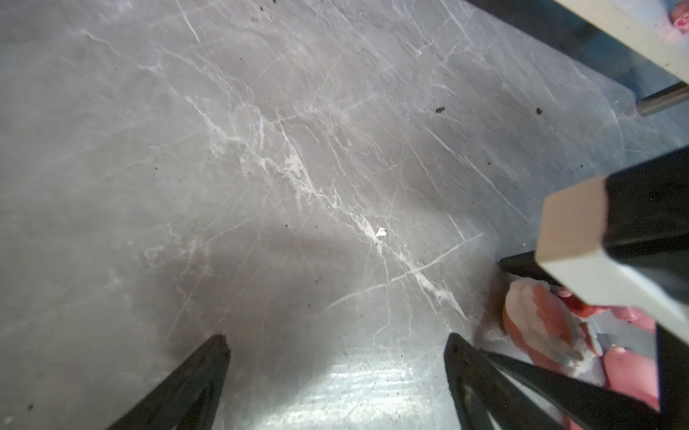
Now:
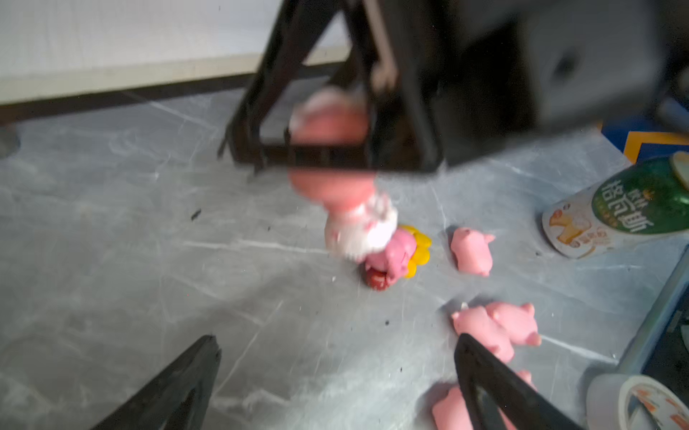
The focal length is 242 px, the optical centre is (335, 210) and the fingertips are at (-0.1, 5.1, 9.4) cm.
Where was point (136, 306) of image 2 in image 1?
[382, 155]
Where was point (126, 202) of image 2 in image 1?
[394, 61]
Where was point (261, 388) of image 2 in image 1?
[449, 291]
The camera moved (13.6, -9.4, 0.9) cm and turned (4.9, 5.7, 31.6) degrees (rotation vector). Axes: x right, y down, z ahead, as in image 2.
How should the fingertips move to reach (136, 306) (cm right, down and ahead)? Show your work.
Match in image 1: (382, 155)
Lens distortion: small
With the camera's turn undone = (382, 155) rotated by (-4.9, -5.7, -31.6) degrees = (329, 166)
Disparity in x = 329 - 136 = 193 px
Pixels from centre = 329 - 335 = -6 px
Depth = (focal length · move right - pixels from centre · move ahead) / disparity = (242 · 13.6 - (-6) · 0.9) / 193 = (3291.2 - (-5.4)) / 193 = 3296.6 / 193 = 17.1 cm
Right of the camera ≈ -14.1 cm
Down from the camera ≈ 6.4 cm
Offset = (right, down, depth) - fingertips = (-14.1, 6.4, 17.1) - (-0.1, 5.1, 9.4) = (-14.0, 1.3, 7.7) cm
Between the fingers? no
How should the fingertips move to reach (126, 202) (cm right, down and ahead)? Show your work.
Match in image 1: (394, 61)
Lens distortion: small
With the camera's turn undone = (394, 61) rotated by (-4.9, -5.7, -31.6) degrees = (292, 86)
Disparity in x = 292 - 126 = 166 px
Pixels from centre = 292 - 335 = -43 px
Depth = (focal length · move right - pixels from centre · move ahead) / disparity = (242 · 13.6 - (-43) · 0.9) / 166 = (3291.2 - (-38.7)) / 166 = 3329.9 / 166 = 20.1 cm
Right of the camera = (x - centre x) · depth / focal length = (126 - 335) · 20.1 / 242 = -17.4 cm
Down from the camera = (y - centre y) · depth / focal length = (202 - 210) · 20.1 / 242 = -0.7 cm
Offset = (right, down, depth) - fingertips = (-17.4, -0.7, 20.1) - (-0.1, 5.1, 9.4) = (-17.3, -5.8, 10.7) cm
Between the fingers? no
